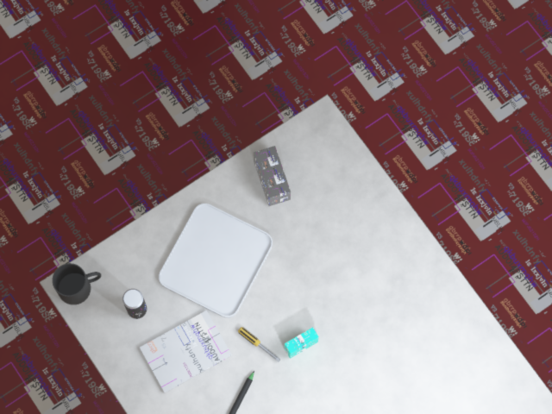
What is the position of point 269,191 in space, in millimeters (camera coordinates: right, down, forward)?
(-17, -40, 3830)

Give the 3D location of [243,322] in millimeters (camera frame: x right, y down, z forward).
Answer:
(-85, 303, 3810)

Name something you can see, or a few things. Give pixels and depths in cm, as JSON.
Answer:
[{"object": "book", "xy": [185, 351], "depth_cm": 377.6}, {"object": "mug", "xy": [72, 283], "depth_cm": 383.2}]

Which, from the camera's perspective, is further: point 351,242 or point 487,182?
point 487,182

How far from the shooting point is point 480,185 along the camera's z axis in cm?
469.7

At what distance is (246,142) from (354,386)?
122.1cm

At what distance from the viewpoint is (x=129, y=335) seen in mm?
3798

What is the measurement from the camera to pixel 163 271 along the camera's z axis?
3.84 m

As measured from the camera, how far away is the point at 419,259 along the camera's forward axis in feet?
12.67

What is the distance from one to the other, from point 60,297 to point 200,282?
369 millimetres

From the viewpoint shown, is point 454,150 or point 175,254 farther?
point 454,150

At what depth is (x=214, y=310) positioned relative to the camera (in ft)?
12.52

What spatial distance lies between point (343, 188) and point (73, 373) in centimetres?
116.2

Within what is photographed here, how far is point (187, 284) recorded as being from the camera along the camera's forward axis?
150.96 inches

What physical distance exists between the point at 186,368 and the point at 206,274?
0.26 m

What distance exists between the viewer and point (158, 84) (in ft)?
15.71

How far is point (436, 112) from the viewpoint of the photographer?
4766 millimetres
